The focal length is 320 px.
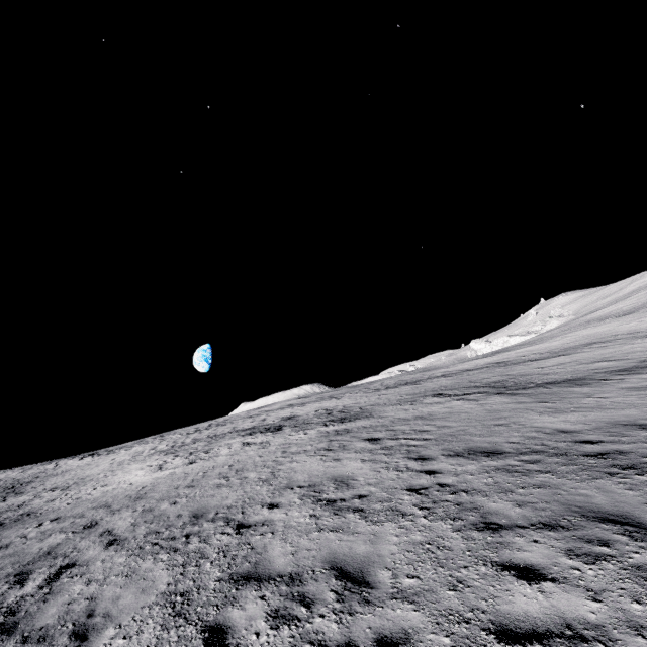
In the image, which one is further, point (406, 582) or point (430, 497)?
point (430, 497)

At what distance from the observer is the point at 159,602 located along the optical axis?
5.27 m

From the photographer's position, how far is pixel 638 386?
1323 centimetres

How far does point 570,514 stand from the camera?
17.4 ft

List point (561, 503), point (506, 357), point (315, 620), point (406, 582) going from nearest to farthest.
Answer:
point (315, 620), point (406, 582), point (561, 503), point (506, 357)

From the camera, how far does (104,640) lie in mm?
4641

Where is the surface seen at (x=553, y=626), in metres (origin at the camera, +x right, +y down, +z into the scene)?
(2.42, 3.18, 3.40)

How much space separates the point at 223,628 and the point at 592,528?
5479 mm

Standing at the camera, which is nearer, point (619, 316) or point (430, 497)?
point (430, 497)

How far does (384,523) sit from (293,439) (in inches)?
456

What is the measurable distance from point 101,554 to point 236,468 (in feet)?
20.3

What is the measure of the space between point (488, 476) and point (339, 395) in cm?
3595

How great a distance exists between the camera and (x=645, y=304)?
46750mm

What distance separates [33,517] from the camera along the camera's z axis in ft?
48.5

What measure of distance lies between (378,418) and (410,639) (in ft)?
47.9

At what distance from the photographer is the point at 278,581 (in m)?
5.11

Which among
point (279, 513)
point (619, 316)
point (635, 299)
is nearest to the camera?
point (279, 513)

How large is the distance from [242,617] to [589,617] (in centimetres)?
420

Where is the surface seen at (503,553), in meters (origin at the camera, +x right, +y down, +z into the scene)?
(2.61, 3.33, 4.68)

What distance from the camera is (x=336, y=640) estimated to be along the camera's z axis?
378 cm

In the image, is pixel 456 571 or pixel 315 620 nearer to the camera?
pixel 315 620

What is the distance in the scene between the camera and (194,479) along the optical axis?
44.3 ft

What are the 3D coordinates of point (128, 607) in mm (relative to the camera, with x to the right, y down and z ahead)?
(-3201, 4664, 5320)
